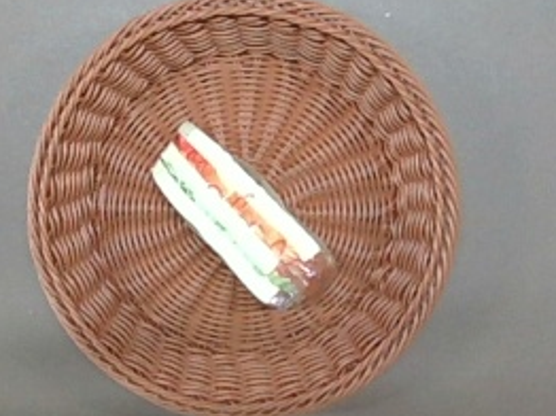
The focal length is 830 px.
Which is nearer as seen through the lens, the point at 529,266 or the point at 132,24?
the point at 132,24

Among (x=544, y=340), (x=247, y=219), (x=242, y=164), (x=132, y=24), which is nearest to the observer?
(x=247, y=219)

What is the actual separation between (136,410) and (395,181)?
263 millimetres

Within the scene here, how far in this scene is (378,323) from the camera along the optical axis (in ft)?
1.923

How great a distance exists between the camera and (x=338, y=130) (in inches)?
23.54

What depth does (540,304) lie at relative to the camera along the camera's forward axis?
2.062 ft

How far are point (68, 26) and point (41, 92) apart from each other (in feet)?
0.169

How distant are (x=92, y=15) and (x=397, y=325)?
310mm

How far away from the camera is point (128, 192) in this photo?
0.599 metres

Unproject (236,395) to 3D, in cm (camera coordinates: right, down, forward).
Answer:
(-3.0, 13.5, 58.2)

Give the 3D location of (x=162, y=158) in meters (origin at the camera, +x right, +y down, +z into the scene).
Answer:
(-0.079, -0.033, 0.562)

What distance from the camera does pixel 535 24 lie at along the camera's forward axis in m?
0.610

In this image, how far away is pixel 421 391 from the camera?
63.1cm

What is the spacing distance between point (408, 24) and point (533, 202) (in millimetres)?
160

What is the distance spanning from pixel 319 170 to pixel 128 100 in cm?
14.5

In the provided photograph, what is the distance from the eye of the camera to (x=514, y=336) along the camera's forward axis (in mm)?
630

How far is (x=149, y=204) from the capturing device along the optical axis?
60.1 cm

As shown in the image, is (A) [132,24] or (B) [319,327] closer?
(A) [132,24]

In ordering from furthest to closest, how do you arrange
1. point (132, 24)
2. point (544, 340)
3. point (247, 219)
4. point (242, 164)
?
point (544, 340), point (242, 164), point (132, 24), point (247, 219)

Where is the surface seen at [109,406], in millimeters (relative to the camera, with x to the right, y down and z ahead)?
(-131, 154, 625)

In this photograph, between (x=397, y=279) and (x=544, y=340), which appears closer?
(x=397, y=279)

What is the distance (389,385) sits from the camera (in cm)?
63.1

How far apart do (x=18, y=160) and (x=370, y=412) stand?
1.080 ft
